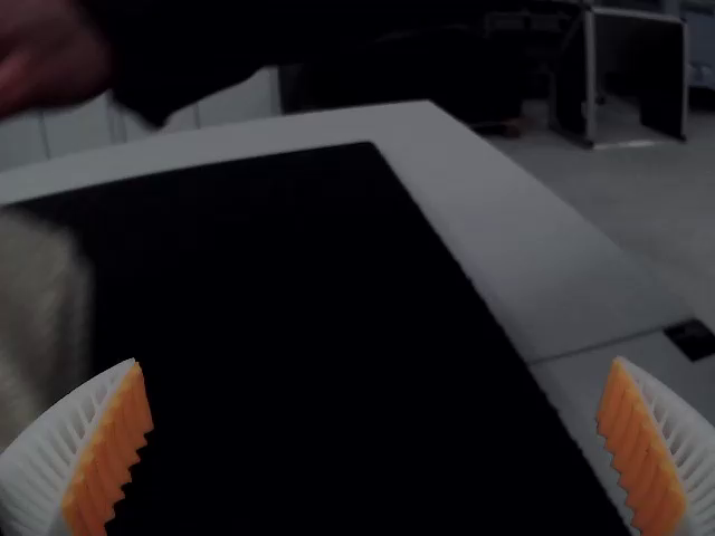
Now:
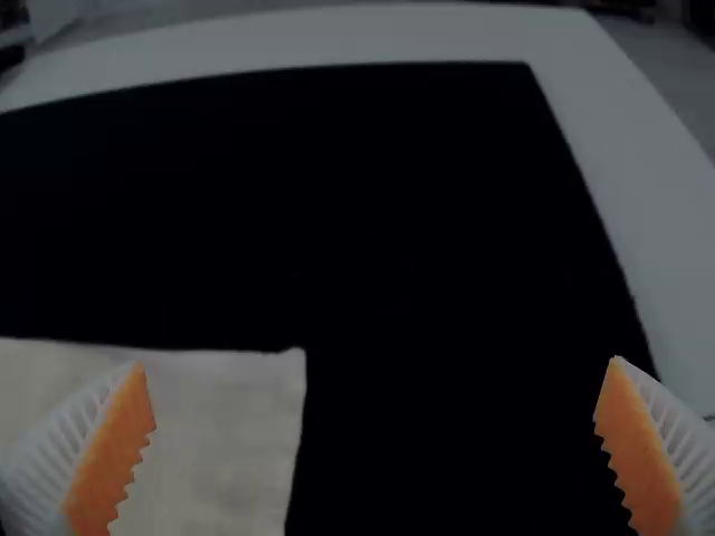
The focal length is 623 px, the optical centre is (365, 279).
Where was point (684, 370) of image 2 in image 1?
[533, 310]
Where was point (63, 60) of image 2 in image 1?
out of view
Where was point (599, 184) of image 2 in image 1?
[439, 211]
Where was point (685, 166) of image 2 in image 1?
[523, 189]
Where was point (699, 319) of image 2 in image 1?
[544, 279]
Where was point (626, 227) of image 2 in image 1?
[466, 232]
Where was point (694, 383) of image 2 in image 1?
[545, 317]
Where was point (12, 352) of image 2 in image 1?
out of view
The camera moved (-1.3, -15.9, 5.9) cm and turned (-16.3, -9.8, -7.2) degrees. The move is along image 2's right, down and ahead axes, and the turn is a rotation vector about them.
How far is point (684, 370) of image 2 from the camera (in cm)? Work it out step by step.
Match in image 1: (533, 310)
Lens distortion: too large to triangulate
Depth ≈ 40.8 cm
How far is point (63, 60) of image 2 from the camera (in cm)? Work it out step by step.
Match in image 1: out of view, so can't triangulate
Depth ≈ 96.5 cm
